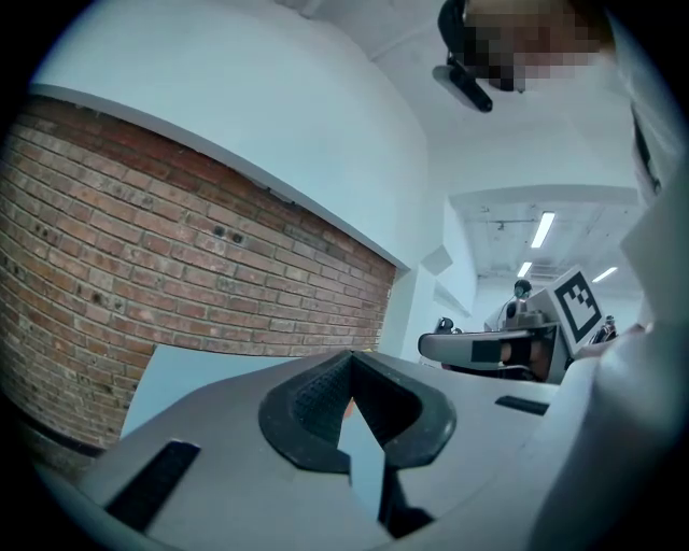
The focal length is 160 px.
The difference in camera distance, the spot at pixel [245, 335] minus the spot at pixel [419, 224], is -63.0 cm.
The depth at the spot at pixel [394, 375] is 7.5 cm.
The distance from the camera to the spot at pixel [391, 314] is 116.6 cm.
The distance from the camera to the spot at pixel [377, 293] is 110.8 cm.
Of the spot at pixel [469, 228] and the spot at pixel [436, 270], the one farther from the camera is the spot at pixel [469, 228].
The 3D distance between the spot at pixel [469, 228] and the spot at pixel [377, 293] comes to 300.5 cm.
